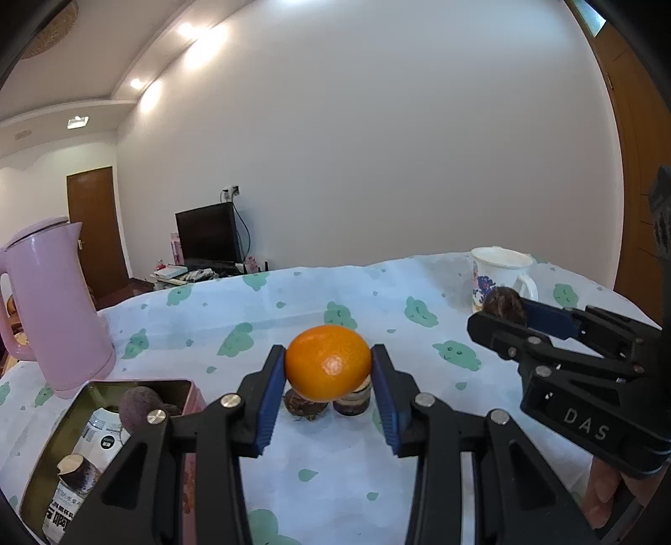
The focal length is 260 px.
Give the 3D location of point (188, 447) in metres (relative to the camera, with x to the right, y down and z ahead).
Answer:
(-0.045, 0.051, 0.061)

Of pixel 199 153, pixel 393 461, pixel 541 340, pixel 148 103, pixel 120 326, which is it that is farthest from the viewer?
pixel 148 103

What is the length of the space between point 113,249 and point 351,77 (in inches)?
158.12

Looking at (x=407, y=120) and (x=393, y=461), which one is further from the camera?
(x=407, y=120)

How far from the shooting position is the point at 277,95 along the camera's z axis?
1.294 m

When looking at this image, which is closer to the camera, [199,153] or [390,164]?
[390,164]

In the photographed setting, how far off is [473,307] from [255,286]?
1.111 feet

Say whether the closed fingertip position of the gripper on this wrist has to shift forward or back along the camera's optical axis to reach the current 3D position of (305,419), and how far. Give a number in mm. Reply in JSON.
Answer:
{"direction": "forward", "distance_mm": 73}

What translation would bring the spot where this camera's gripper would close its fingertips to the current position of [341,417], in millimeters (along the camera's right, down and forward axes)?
(11, 79, 73)

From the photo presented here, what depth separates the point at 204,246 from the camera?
6.041 ft

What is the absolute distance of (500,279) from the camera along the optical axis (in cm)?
28.5

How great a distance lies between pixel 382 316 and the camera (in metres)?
0.369

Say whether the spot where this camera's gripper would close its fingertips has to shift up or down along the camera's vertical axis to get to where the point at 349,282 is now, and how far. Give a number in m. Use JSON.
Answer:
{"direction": "up", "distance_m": 0.042}

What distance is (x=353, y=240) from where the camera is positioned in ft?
4.641

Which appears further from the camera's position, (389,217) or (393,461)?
(389,217)

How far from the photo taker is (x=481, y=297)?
31.8 centimetres

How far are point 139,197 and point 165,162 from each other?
856mm

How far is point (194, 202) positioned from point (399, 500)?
236.3cm

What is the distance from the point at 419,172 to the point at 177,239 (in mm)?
2108

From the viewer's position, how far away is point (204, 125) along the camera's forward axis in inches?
64.23

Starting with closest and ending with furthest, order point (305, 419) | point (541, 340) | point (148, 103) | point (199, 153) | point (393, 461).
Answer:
1. point (541, 340)
2. point (393, 461)
3. point (305, 419)
4. point (199, 153)
5. point (148, 103)

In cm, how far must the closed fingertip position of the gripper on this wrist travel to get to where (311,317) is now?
23.4

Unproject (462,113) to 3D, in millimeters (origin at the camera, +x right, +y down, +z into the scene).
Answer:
(655, -846, 914)

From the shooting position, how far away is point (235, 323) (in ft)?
1.155

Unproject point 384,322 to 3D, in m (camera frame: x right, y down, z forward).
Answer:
(0.079, 0.050, 0.357)

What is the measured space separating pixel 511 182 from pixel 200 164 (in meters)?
2.191

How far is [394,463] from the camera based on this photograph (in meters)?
0.152
